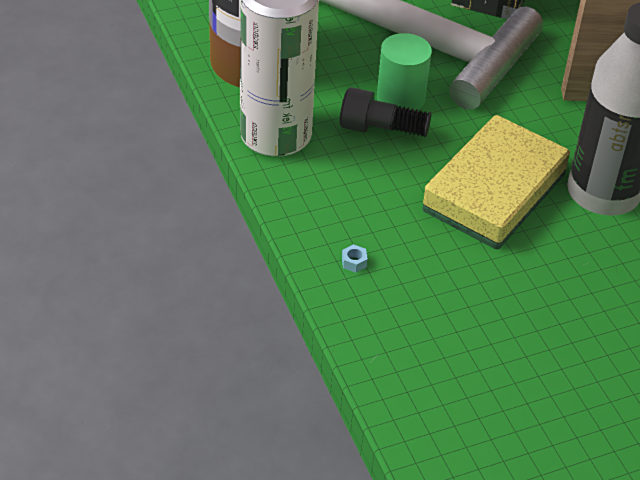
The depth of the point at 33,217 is one hundred ninety-seven centimetres.
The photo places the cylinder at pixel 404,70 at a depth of one hundred two centimetres.
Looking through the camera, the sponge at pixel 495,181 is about ninety-seven centimetres away.
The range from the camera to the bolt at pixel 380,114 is one hundred two centimetres.
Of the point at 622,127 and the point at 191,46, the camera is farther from the point at 191,46.
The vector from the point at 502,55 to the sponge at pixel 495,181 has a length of fourteen centimetres.
